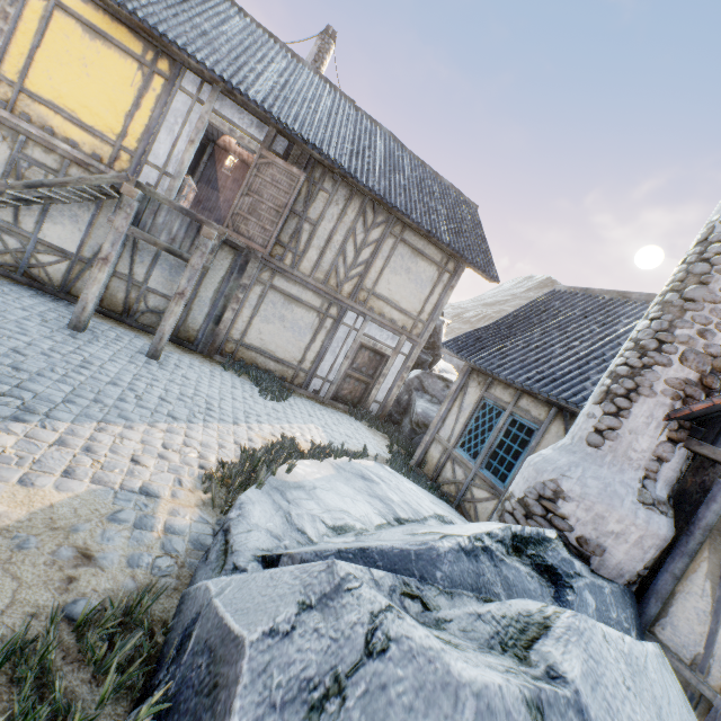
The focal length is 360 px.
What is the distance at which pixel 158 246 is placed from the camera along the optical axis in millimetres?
6957

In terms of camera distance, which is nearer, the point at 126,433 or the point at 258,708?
the point at 258,708

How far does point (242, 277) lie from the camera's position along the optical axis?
9375 mm

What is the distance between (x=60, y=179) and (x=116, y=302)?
2.97 m

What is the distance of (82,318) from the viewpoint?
6836mm

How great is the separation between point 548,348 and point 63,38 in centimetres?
1152

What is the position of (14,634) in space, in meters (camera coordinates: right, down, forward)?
(-1.91, 1.52, 1.99)

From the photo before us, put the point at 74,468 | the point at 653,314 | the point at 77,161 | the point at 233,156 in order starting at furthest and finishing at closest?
1. the point at 233,156
2. the point at 77,161
3. the point at 653,314
4. the point at 74,468

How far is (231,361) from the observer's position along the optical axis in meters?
9.78

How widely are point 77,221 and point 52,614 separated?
8.53 metres

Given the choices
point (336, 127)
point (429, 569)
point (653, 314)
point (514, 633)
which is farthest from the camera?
point (336, 127)

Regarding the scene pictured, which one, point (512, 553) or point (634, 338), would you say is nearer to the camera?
point (512, 553)

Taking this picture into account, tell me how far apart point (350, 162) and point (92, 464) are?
8.68 meters

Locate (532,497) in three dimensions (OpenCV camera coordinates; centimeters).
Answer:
(216, 172, 453)

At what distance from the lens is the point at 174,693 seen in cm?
186

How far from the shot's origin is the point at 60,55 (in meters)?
7.17

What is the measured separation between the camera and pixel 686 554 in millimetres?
3789

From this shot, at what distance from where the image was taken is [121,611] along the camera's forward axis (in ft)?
7.52

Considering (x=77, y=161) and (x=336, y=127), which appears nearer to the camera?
(x=77, y=161)

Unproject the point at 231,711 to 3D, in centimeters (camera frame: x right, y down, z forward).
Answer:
(-50, 136, 140)

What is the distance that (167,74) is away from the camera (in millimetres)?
7801

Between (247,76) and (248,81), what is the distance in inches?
11.6

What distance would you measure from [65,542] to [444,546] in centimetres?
295
